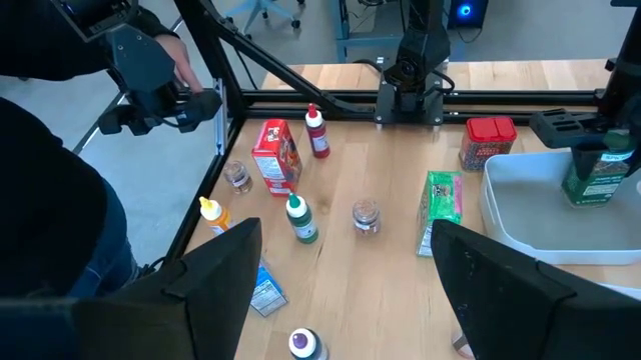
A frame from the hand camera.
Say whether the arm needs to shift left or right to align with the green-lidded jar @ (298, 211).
left
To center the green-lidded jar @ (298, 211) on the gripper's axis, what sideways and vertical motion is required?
left by 0.039 m; down by 0.146 m
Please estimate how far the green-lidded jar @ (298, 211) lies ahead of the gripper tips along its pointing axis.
0.312 m
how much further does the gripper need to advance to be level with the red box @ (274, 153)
0.373 m
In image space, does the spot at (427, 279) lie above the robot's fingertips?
no
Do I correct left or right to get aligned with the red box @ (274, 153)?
left
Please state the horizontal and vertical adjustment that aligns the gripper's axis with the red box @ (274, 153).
left by 0.077 m; down by 0.081 m
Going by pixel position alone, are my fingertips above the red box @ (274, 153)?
no
